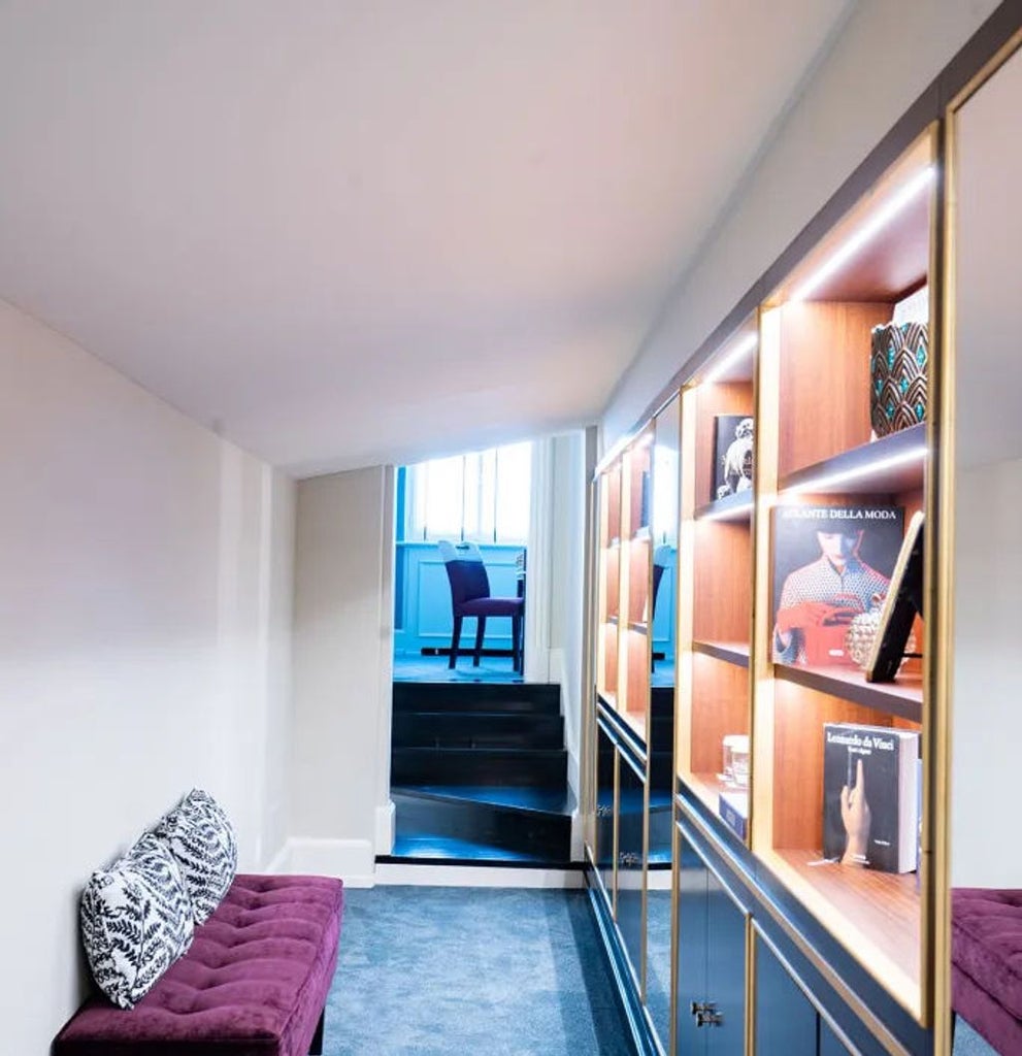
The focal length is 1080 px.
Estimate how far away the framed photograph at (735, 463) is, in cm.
245.9
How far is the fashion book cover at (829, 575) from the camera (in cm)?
178.0
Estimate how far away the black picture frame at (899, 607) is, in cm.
139.2
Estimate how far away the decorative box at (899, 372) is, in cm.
151.8
